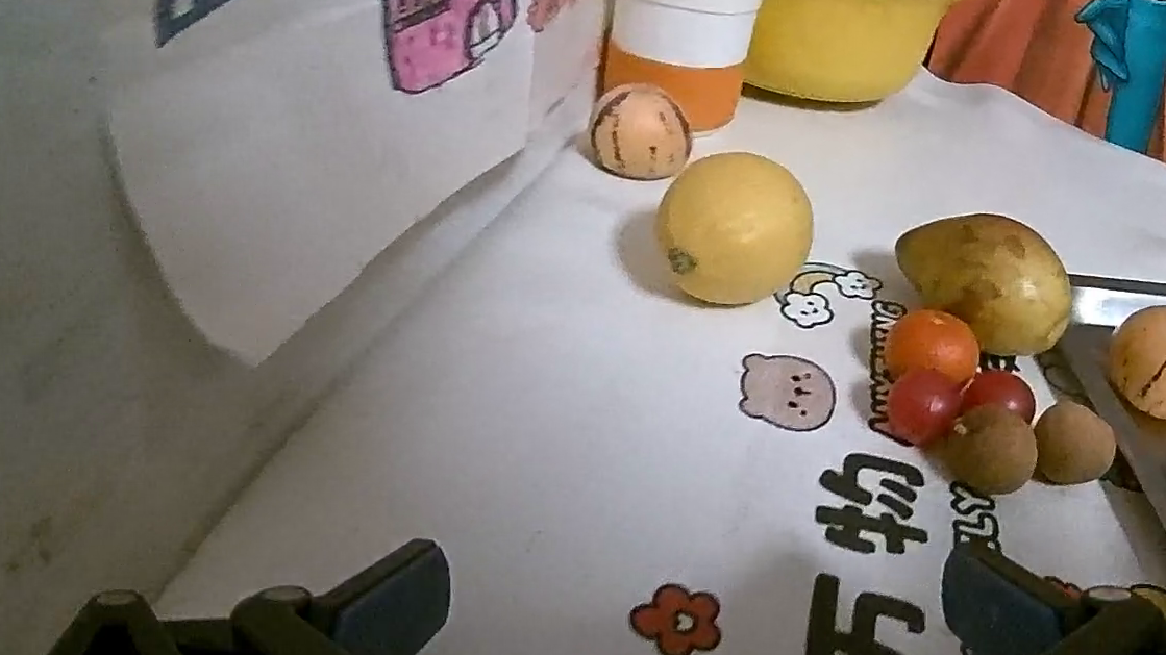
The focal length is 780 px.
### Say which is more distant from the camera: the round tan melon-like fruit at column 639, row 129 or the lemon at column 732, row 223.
the round tan melon-like fruit

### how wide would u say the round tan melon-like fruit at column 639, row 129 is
47 millimeters

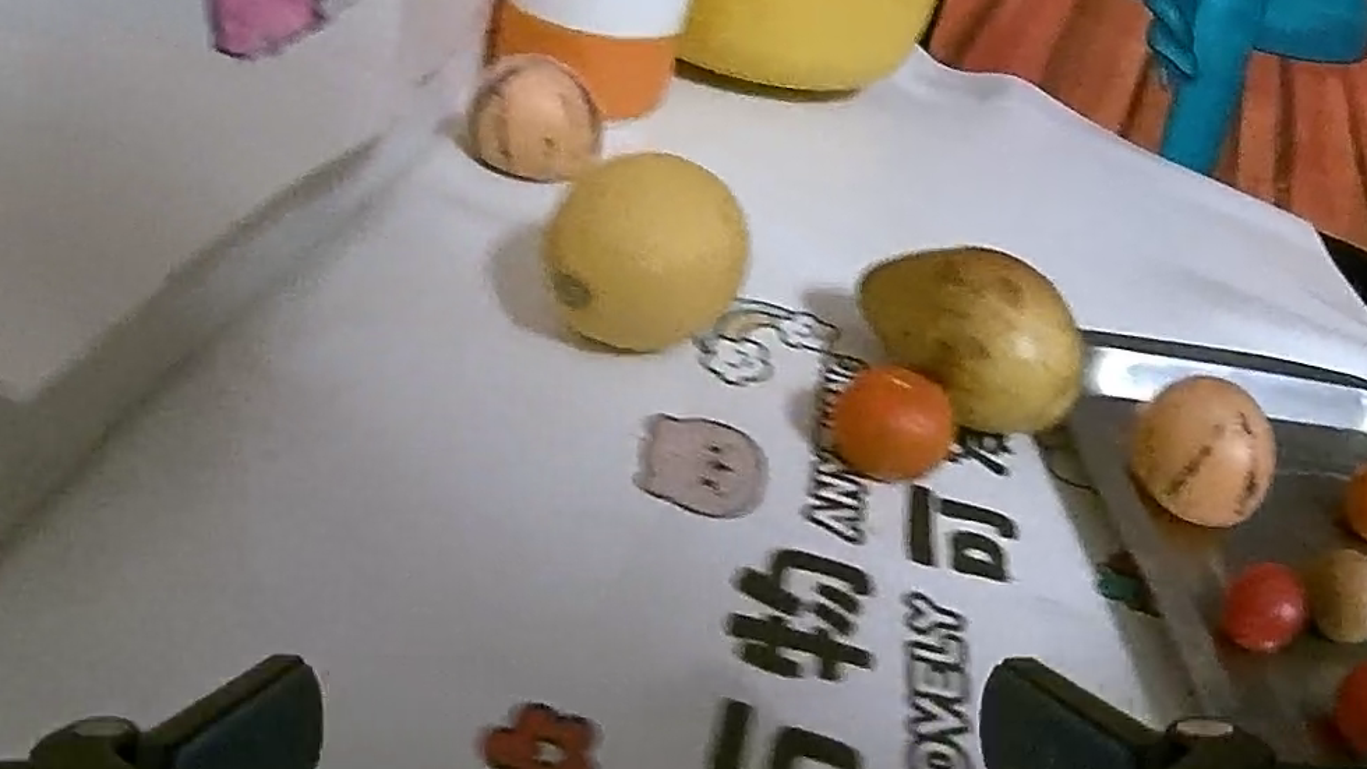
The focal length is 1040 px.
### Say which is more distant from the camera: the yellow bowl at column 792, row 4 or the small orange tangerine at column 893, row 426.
the yellow bowl

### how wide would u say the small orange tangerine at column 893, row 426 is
32 millimeters

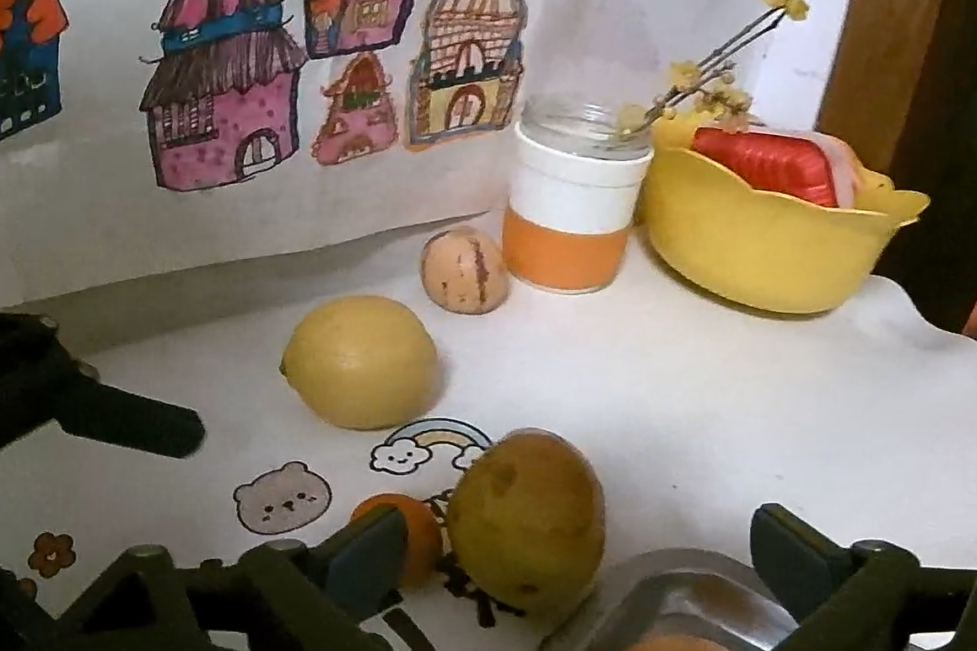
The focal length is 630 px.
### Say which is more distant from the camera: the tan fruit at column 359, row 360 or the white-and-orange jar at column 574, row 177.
the white-and-orange jar

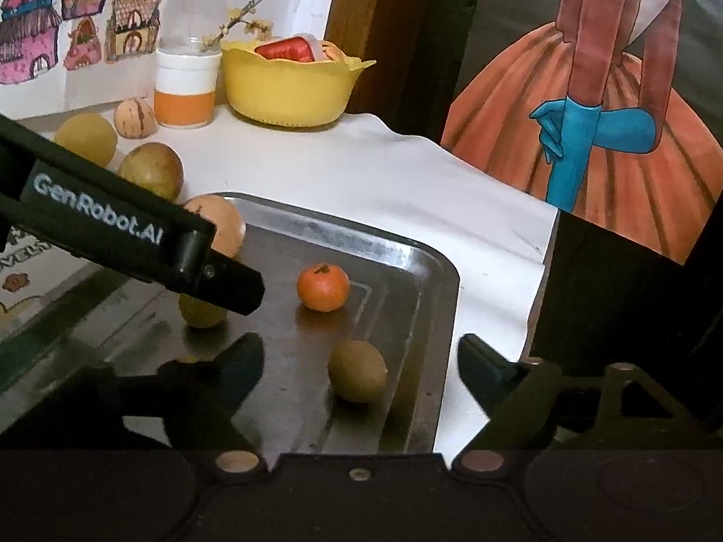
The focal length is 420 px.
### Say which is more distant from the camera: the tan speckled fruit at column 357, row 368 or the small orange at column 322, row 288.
the small orange

